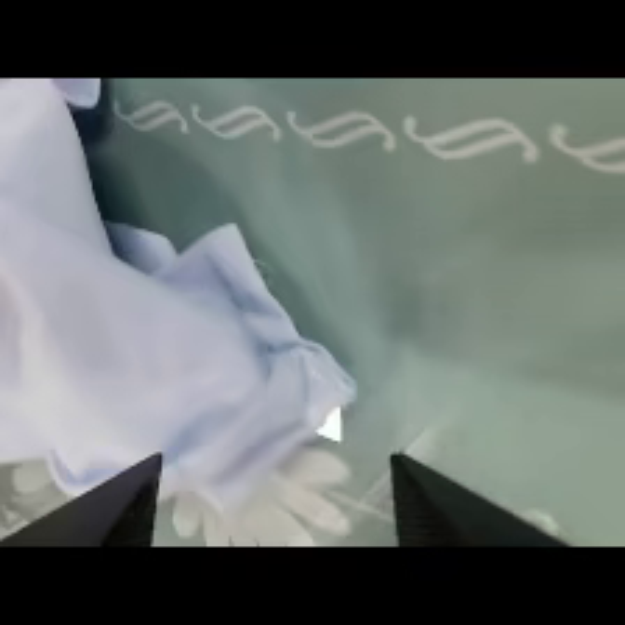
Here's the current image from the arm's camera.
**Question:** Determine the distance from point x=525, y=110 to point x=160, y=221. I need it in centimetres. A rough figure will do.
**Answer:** 12 centimeters

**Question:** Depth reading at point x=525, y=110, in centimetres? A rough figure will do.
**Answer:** 14 centimeters

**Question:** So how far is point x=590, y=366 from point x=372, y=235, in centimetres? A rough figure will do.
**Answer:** 6 centimeters

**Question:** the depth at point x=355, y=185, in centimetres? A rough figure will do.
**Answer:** 17 centimeters

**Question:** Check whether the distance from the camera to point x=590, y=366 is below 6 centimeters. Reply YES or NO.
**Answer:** NO

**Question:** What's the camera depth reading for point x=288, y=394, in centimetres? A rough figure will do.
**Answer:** 21 centimeters

